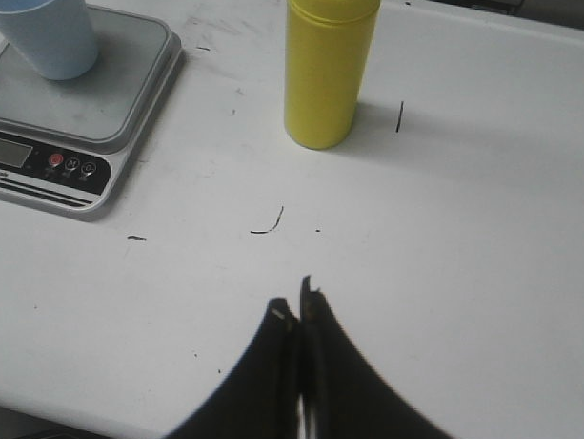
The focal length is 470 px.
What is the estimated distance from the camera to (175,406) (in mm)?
329

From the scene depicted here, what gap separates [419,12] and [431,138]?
16.4 cm

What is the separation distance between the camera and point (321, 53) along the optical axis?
12.46 inches

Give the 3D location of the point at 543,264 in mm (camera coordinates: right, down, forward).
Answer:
(202, 36, 383)

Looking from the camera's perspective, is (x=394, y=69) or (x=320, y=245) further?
(x=394, y=69)

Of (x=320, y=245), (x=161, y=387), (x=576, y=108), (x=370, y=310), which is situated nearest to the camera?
(x=161, y=387)

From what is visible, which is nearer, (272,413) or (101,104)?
(272,413)

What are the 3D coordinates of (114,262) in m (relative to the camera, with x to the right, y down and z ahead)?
(-0.140, 0.034, 0.373)

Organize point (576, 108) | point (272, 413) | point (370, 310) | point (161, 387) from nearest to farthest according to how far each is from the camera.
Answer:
point (272, 413), point (161, 387), point (370, 310), point (576, 108)

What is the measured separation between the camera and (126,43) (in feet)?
1.390

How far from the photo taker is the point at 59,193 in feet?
1.252

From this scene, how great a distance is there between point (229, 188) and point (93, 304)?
14.0 cm

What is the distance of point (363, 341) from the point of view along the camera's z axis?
0.353m

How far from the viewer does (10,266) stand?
0.369 metres

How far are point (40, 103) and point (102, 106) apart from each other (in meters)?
0.052

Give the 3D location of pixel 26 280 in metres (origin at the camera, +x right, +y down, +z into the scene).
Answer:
(-0.204, 0.046, 0.364)

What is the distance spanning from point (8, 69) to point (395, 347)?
40.0 centimetres

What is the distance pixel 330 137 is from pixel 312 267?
0.384 feet

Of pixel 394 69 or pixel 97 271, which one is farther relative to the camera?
pixel 394 69

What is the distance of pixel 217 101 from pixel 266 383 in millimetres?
399

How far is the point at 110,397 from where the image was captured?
33.0 cm

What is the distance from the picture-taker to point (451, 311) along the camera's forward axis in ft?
1.194

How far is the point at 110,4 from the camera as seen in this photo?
49.4 centimetres
